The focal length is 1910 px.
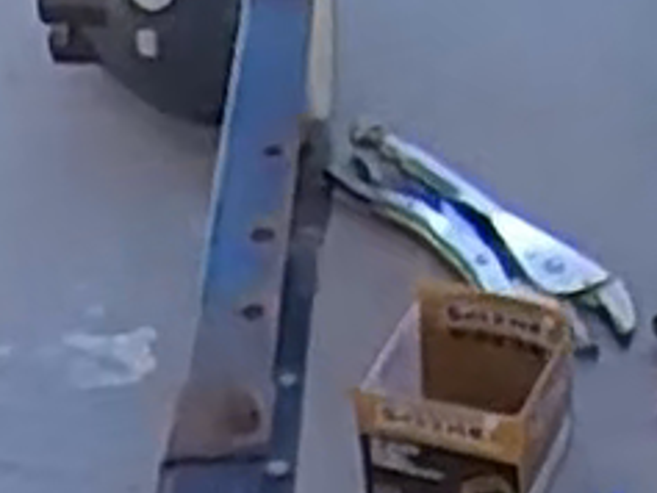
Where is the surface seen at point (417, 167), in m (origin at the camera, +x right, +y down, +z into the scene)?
(0.050, -0.045, 1.090)

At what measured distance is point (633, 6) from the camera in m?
1.24

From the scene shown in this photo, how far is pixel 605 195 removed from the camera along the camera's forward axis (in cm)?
111.9

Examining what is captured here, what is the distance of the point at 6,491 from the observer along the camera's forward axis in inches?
37.66

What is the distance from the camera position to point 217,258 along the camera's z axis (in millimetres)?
792

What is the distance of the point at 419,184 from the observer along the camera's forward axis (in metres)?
1.09

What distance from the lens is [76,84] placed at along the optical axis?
1.18 metres

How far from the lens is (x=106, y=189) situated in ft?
3.66

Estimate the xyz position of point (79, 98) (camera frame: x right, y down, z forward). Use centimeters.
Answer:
(-14.8, -8.8, 117.6)

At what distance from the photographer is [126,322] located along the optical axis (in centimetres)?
103.6

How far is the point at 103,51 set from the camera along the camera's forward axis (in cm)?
111.0
